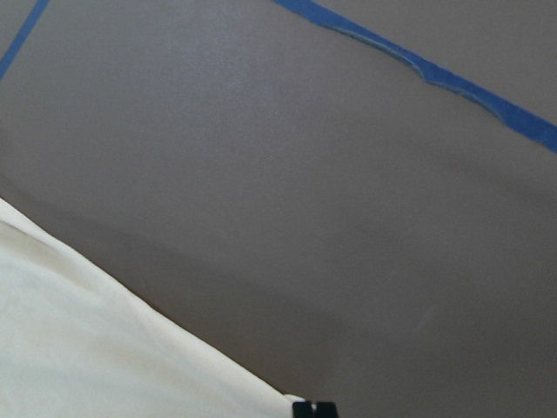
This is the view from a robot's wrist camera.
**distance camera the surface at (485,234)
In mm, please.**
176 mm.

**What's the distance between the surface at (150,302) and the surface at (136,122)? In mm, please.**
108 mm.

**What's the z-distance of the surface at (424,239) from the camera? In mm, please.**
183 mm.

**I'd like the distance from the camera to the surface at (150,302). In mm, please.**
224 mm.

**Straight-line distance, the surface at (485,234) to the surface at (424,239)? In mm, please.**
25 mm.

**In the actual world, the surface at (214,336) is how far from the surface at (218,178)? In mm, please.**
84 mm.

**which one is more distant the surface at (323,132) or the surface at (136,122)**
The surface at (136,122).

